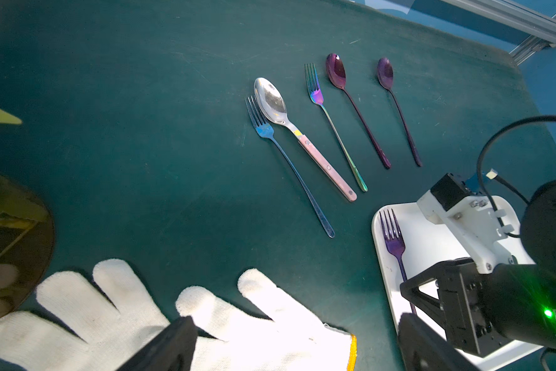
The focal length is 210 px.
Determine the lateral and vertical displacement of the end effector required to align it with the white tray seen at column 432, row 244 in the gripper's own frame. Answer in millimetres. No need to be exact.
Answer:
Right by 202 mm / down by 118 mm
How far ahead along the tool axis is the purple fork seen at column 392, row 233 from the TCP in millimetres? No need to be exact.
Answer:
181 mm
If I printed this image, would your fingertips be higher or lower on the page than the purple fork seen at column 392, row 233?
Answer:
Lower
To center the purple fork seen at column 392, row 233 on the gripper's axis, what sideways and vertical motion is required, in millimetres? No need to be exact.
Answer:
Right by 134 mm / down by 94 mm
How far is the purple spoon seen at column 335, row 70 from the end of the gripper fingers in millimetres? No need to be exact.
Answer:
368 mm
